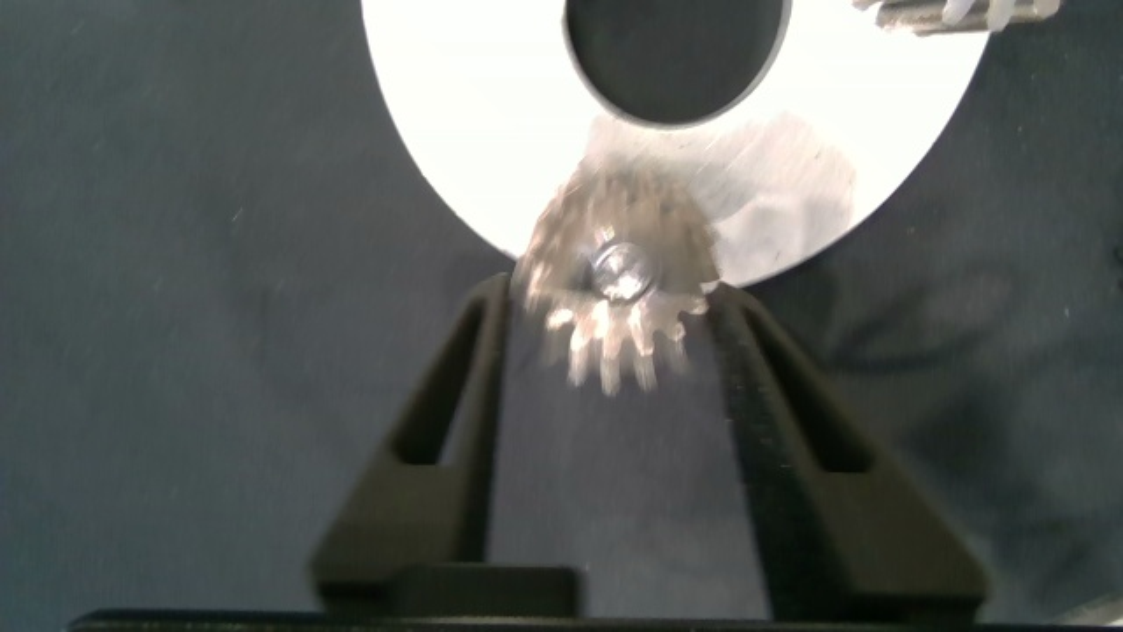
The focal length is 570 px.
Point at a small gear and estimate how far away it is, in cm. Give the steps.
Pixel: (618, 269)
Endpoints: (530, 244), (704, 310)
Apparent size = √((704 − 530)² + (310 − 244)²) = 186 px
Actual size ≈ 4.2 cm
Depth = focal length × actual size / apparent size = 570 × 4.2 / 186 = 12.9 cm
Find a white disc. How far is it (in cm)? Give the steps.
Pixel: (797, 160)
Endpoints: (406, 143), (932, 143)
Apparent size = 932 − 406 = 526 px
Actual size ≈ 13.1 cm
Depth = focal length × actual size / apparent size = 570 × 13.1 / 526 = 14.2 cm
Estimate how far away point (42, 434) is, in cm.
19.2
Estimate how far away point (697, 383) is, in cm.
17.5
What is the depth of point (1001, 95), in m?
0.138
